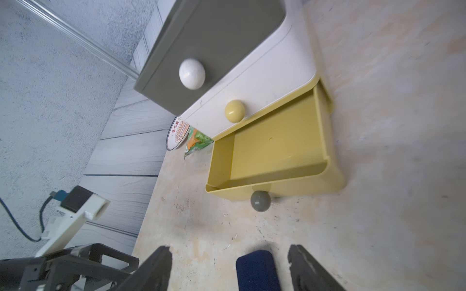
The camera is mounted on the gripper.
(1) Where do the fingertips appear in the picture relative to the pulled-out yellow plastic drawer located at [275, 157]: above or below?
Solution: below
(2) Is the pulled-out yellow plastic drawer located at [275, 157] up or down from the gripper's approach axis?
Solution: down
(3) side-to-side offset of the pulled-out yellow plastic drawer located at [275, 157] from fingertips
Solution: right: 7.4 centimetres
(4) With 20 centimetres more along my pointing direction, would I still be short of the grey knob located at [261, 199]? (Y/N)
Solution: N
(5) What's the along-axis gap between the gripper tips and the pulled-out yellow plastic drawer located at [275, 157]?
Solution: 18.1 centimetres
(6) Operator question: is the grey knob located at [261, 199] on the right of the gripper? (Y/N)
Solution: Y
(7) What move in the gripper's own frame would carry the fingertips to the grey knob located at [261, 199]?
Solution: right: 4.0 centimetres; down: 6.1 centimetres; forward: 11.0 centimetres
